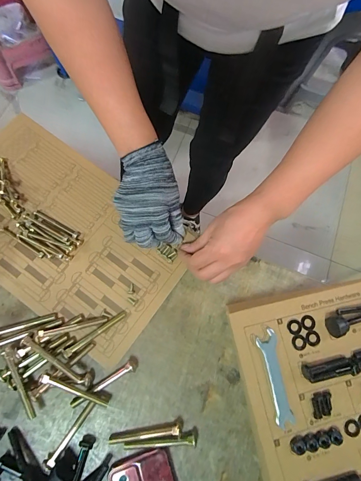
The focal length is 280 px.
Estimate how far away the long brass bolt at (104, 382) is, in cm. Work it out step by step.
Edges: (72, 408), (137, 359)
Real span across the view ~ 11.1 cm
Span in the image = sqrt((137 - 72)**2 + (408 - 359)**2) = 81 px
Distance = focal length * real span / span in the image = 280 * 11.1 / 81 = 38.4 cm
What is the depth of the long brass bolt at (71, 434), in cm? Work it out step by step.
Edges: (91, 402), (46, 468)
Real span across the view ~ 10.4 cm
Span in the image = sqrt((91 - 46)**2 + (468 - 402)**2) = 80 px
Distance = focal length * real span / span in the image = 280 * 10.4 / 80 = 36.4 cm
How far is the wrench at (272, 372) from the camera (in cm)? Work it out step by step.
Edges: (266, 328), (288, 424)
Real span across the view ~ 12.6 cm
Span in the image = sqrt((288 - 266)**2 + (424 - 328)**2) = 98 px
Distance = focal length * real span / span in the image = 280 * 12.6 / 98 = 36.0 cm
